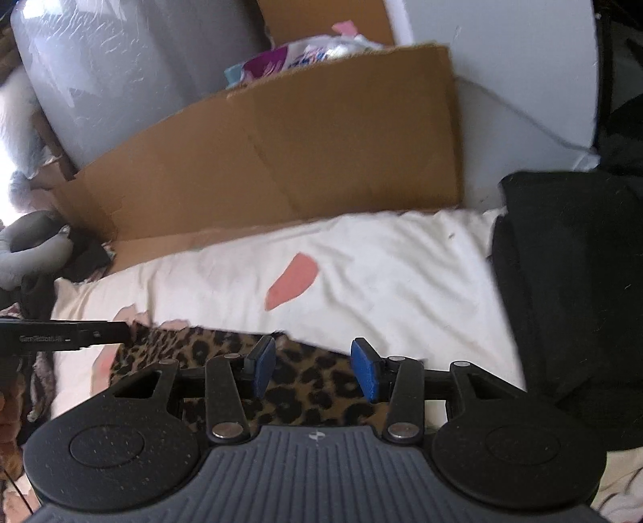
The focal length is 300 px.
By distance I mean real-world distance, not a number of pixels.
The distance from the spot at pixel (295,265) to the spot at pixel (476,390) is 29 cm.
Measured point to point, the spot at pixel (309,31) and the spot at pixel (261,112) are 32 cm apart.
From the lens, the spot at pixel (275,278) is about 35 cm away.
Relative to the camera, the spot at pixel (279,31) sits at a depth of 45 cm.
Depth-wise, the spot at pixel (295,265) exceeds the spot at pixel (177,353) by 8 cm.
